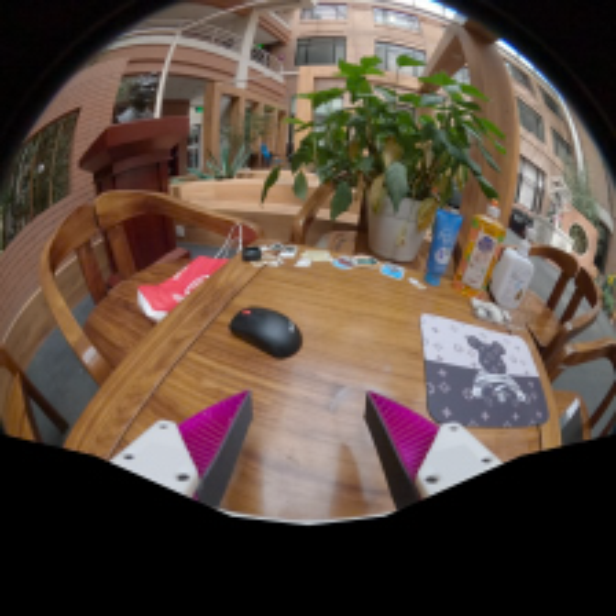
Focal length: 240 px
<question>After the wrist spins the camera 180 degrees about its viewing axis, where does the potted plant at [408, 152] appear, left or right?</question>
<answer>left</answer>
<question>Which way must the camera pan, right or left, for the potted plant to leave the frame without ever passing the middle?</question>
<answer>left</answer>
